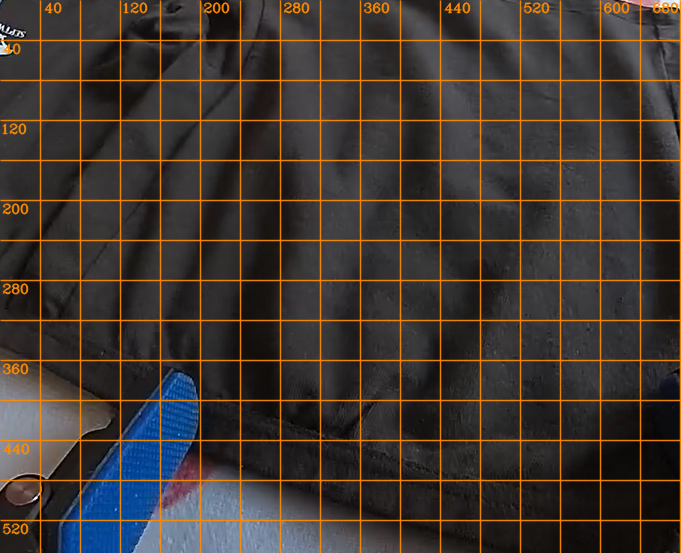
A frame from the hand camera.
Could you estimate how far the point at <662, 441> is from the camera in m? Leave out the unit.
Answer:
0.097
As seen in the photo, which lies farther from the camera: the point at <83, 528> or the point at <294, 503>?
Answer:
point at <294, 503>
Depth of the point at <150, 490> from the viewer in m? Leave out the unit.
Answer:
0.096
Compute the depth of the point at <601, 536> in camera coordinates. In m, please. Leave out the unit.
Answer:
0.089
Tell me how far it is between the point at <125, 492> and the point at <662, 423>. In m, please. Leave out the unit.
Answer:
0.100
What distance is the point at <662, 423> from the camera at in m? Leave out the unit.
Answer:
0.098
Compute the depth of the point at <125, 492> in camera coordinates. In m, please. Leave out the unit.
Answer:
0.088
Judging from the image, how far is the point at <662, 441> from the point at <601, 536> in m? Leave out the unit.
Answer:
0.023
